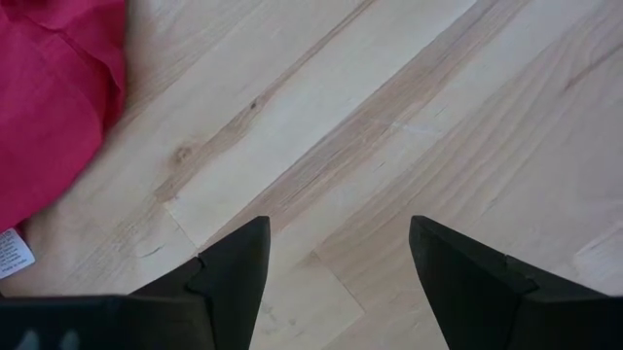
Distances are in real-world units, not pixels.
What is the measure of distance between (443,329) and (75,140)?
23.1cm

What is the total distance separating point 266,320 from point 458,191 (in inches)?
5.44

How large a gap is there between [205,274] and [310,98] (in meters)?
0.148

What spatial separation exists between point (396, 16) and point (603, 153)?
0.459ft

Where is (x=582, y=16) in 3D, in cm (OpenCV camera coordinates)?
(15.3, -9.2, 17.8)

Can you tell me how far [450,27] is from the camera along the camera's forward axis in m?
0.187

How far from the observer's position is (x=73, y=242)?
0.210 metres

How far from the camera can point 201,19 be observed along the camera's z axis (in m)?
0.207

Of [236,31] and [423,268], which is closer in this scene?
[423,268]

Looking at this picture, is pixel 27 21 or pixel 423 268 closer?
pixel 423 268

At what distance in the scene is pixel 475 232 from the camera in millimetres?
179

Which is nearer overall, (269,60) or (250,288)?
(250,288)

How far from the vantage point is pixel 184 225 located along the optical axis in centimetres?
20.1

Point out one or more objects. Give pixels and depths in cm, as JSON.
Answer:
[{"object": "pale wooden tabletop", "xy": [390, 126], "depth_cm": 18.8}, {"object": "red cloth", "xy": [49, 97], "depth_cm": 20.2}, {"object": "small white tag", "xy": [12, 255], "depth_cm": 21.3}]

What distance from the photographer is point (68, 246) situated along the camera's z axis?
210mm

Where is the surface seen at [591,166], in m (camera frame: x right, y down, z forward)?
(0.154, -0.006, 0.173)

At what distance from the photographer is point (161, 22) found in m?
0.210

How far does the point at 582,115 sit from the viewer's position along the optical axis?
17.5 cm
